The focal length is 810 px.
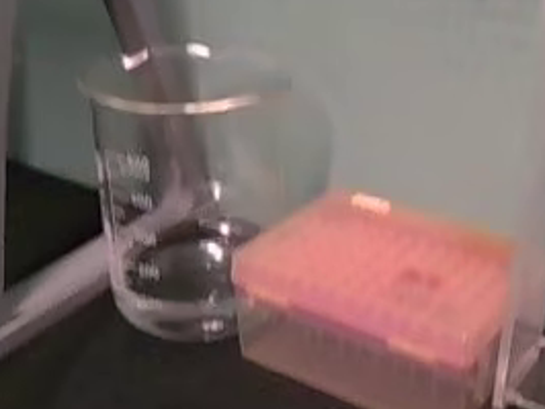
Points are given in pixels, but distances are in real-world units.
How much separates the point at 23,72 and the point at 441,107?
295 millimetres

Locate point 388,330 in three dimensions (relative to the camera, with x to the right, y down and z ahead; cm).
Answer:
(4.6, 5.0, 31.7)

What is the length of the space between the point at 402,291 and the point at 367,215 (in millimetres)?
65

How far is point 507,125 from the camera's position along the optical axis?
0.356m

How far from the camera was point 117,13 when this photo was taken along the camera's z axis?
0.408 m

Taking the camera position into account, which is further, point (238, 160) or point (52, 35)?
point (52, 35)

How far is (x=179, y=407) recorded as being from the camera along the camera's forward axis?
34.8cm

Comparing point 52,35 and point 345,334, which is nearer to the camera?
point 345,334

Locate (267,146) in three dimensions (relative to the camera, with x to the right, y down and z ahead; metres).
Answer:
(-0.001, -0.026, 0.363)

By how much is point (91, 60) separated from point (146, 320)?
18.5 centimetres

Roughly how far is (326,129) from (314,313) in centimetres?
11.8

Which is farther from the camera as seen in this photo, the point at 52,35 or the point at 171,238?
the point at 52,35

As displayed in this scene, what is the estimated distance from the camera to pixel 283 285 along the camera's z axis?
1.133 ft

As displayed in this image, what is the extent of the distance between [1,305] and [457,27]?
0.238 metres

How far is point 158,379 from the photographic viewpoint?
1.200 ft

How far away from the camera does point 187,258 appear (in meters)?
0.371

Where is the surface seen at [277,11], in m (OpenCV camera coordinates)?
(0.004, -0.097, 0.411)

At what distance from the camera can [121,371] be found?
373mm

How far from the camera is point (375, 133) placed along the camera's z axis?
1.320ft

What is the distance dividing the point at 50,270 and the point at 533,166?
0.242m

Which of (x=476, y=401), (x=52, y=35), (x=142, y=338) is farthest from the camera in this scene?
(x=52, y=35)

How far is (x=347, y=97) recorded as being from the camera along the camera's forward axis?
0.404 metres

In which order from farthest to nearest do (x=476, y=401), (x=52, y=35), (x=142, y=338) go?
1. (x=52, y=35)
2. (x=142, y=338)
3. (x=476, y=401)
